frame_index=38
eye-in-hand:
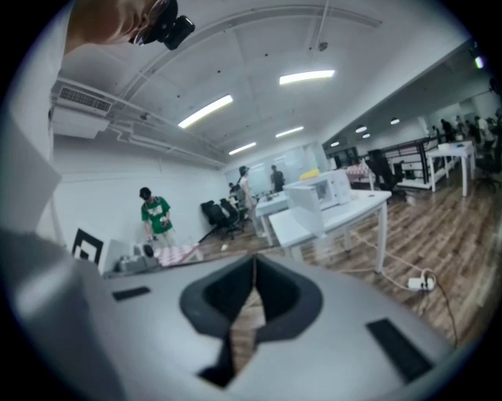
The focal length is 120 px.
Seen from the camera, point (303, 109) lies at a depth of 4.14 metres.
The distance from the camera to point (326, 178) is 0.77 metres.
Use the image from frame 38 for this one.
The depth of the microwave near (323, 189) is 0.89 metres.
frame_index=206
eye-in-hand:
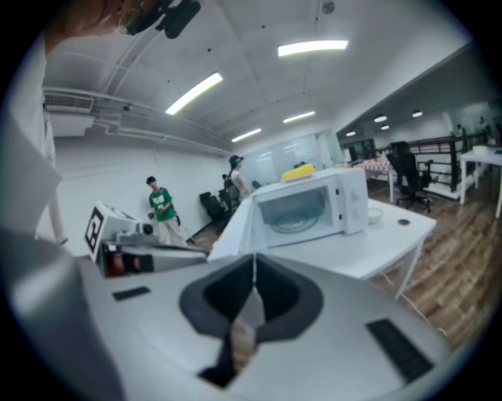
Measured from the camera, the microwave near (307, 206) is 0.63 metres away.
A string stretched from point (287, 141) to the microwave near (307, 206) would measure 4.95 metres.
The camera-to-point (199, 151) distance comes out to 4.12 metres.
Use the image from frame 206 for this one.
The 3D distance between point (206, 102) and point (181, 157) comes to 1.86 metres.
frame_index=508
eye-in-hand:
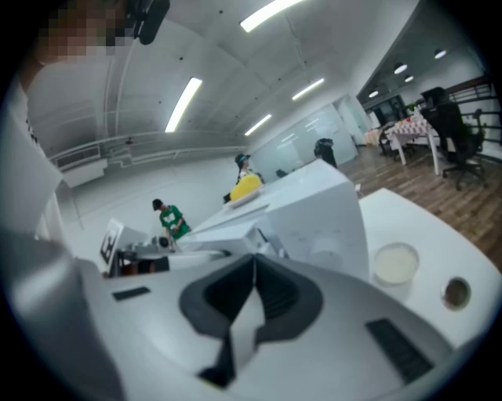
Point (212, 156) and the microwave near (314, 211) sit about 4.60 metres from each other.
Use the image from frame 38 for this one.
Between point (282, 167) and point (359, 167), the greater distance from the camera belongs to point (282, 167).
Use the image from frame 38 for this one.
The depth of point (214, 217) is 3.27 metres.
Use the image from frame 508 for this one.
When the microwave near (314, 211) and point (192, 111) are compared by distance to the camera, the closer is the microwave near (314, 211).
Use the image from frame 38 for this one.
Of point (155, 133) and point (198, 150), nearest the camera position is point (155, 133).
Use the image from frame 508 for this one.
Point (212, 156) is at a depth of 4.14 metres.
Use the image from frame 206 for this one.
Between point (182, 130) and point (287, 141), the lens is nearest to point (182, 130).
